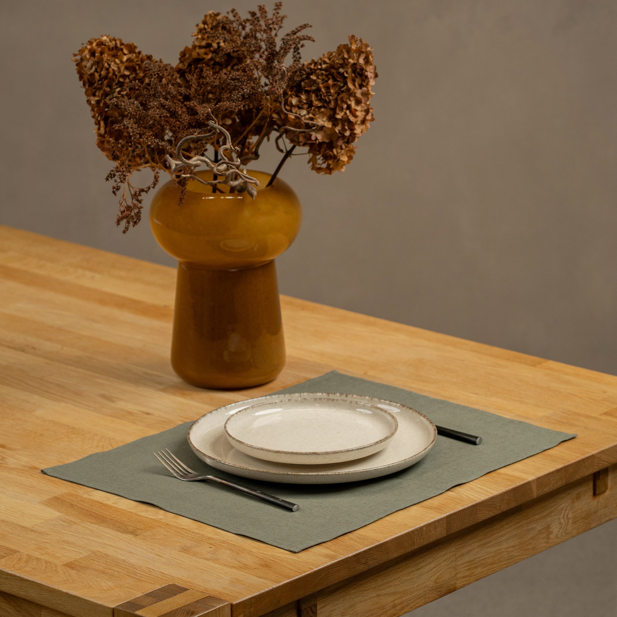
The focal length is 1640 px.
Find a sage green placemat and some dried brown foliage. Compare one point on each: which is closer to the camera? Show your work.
Sage green placemat: at (312, 500), depth ≈ 169.8 cm
Dried brown foliage: at (226, 93), depth ≈ 195.5 cm
Depths: 169.8 < 195.5
Answer: sage green placemat
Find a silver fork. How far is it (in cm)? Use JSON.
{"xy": [195, 476], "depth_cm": 174.9}
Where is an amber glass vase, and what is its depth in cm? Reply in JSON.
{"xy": [225, 278], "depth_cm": 202.8}
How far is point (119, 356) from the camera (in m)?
2.187
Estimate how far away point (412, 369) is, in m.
2.146
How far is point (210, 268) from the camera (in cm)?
202.4
